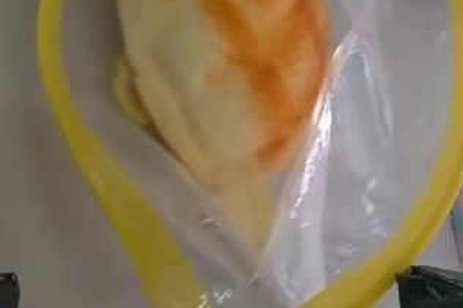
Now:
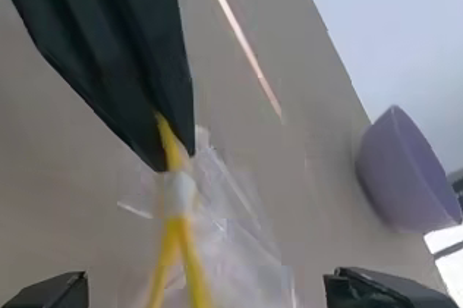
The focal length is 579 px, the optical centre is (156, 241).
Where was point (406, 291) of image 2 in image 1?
on the gripper
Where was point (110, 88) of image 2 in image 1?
out of view
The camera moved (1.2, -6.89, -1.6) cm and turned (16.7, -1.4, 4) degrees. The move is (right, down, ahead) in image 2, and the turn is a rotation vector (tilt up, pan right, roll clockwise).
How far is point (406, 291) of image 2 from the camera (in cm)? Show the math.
In image 1: it moves with the camera, so can't triangulate
Depth by eye ~ 7.9 cm
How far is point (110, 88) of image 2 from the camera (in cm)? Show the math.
In image 1: out of view, so can't triangulate
Depth by eye ~ 13.6 cm
